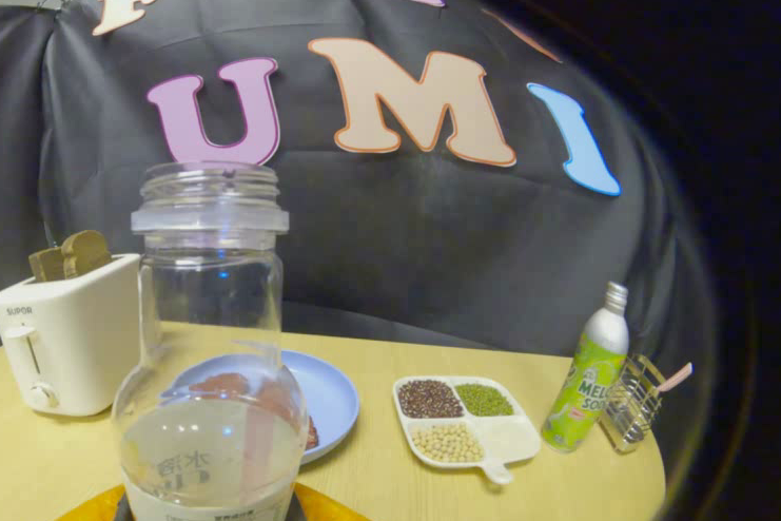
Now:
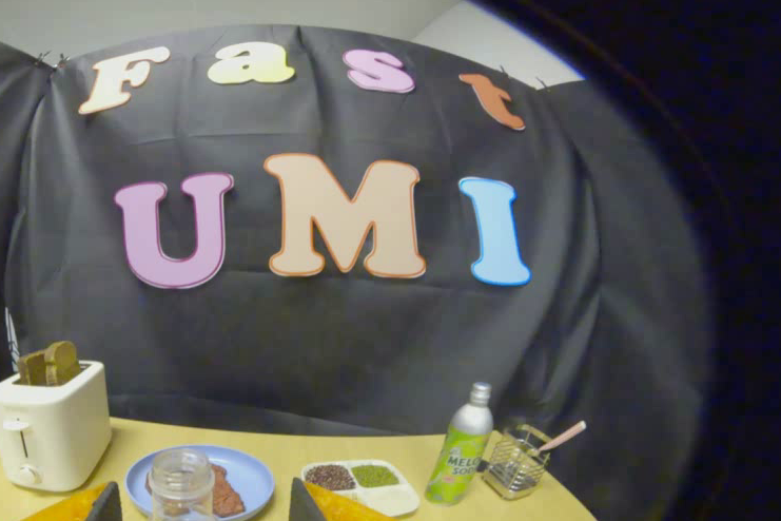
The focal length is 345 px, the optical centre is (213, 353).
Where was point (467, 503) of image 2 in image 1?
[582, 452]
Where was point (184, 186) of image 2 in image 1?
[222, 73]
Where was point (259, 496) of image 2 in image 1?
[341, 421]
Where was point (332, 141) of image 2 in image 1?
[379, 32]
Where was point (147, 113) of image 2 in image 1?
[166, 20]
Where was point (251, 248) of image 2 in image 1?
[310, 126]
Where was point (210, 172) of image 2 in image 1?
[248, 58]
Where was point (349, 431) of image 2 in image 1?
[444, 341]
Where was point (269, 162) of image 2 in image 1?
[314, 45]
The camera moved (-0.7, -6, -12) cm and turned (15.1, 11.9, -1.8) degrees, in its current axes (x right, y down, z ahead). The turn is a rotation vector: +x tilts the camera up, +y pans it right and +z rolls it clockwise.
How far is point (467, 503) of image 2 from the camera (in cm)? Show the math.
In image 1: (582, 452)
Lens distortion: too large to triangulate
Depth by eye ≈ 34.5 cm
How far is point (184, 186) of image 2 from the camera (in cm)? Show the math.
In image 1: (222, 73)
Lens distortion: too large to triangulate
Depth by eye ≈ 75.4 cm
